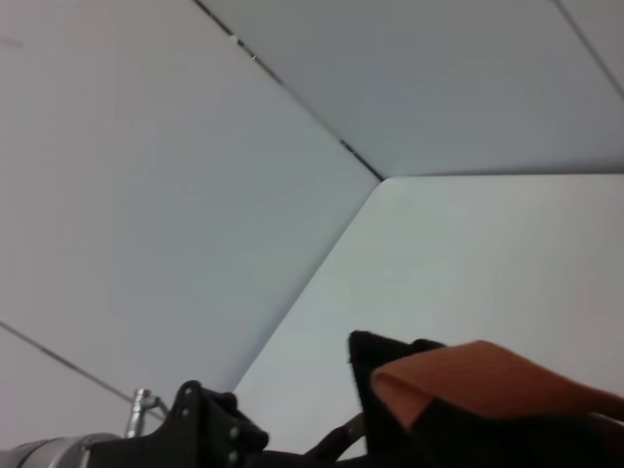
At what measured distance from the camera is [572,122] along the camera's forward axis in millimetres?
479

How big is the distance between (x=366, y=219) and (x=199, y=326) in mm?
246

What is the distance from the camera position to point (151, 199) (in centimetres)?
72.5

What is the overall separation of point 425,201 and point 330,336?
185 mm

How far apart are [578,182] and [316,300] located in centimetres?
33.6

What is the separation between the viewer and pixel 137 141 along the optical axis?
71.2cm

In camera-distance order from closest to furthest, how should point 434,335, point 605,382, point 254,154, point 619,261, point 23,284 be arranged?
point 605,382 → point 619,261 → point 434,335 → point 23,284 → point 254,154

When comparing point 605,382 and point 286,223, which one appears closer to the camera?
point 605,382

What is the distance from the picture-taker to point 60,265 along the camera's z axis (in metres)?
0.69

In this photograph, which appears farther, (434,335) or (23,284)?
(23,284)

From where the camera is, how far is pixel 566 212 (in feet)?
1.67

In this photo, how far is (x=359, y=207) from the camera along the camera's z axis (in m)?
0.85

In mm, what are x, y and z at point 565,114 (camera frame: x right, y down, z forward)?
(195, -92, 475)

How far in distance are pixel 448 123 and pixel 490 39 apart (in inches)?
5.99

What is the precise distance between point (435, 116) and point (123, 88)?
0.35m

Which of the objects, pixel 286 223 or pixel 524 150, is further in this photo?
pixel 286 223

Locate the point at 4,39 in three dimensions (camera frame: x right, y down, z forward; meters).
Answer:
(-0.314, -0.199, 0.644)

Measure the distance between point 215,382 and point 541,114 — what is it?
504 millimetres

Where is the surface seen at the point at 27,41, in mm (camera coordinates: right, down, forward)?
(-295, -200, 653)

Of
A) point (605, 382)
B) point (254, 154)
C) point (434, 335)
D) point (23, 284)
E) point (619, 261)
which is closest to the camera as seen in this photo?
point (605, 382)

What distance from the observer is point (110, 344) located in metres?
0.72

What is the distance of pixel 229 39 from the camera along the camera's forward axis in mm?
747

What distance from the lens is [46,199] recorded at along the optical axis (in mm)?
676
